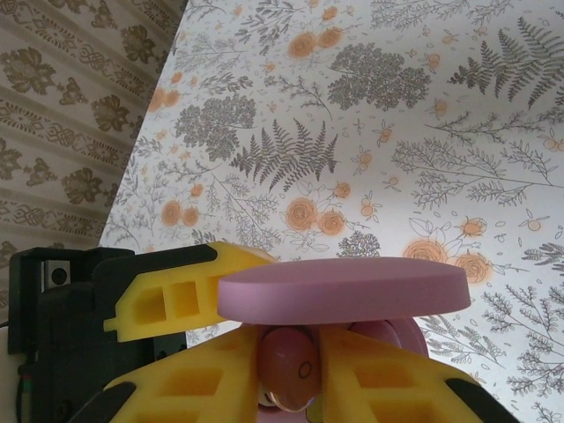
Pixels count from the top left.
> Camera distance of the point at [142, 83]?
665 millimeters.
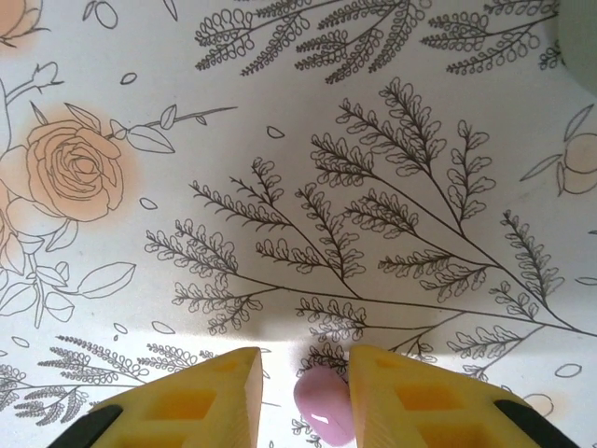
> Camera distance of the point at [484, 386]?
68 millimeters.
